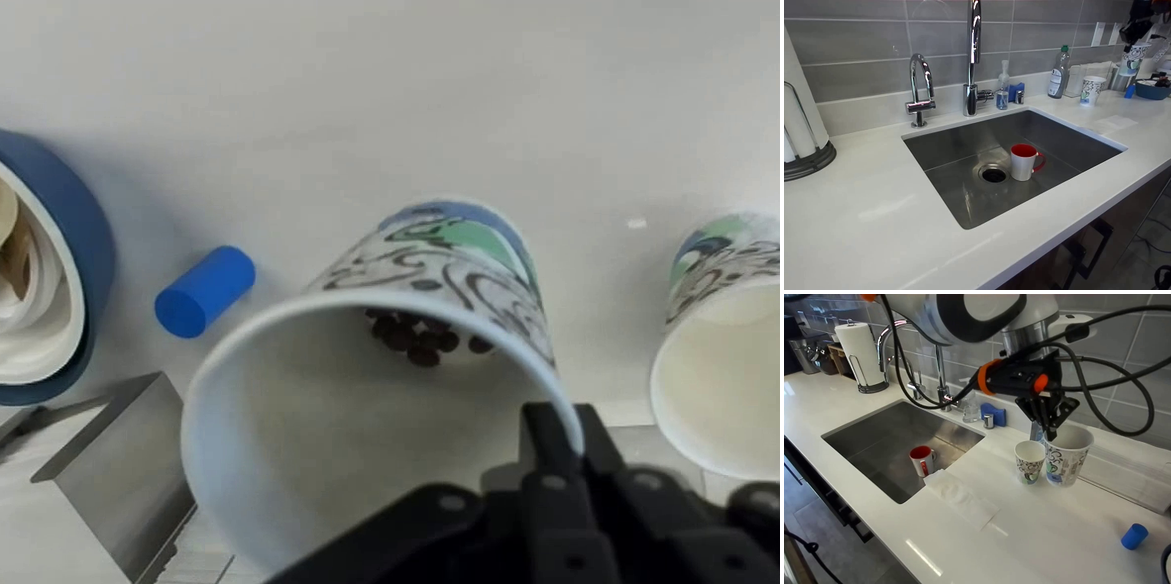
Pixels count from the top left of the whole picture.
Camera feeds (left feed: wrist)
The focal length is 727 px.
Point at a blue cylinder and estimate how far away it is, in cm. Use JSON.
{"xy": [204, 290], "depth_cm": 37.9}
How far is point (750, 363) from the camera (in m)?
0.34
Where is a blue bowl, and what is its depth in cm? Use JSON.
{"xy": [82, 238], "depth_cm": 39.0}
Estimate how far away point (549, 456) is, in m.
0.14
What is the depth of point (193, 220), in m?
0.42
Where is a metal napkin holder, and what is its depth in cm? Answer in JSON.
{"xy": [110, 485], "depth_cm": 43.5}
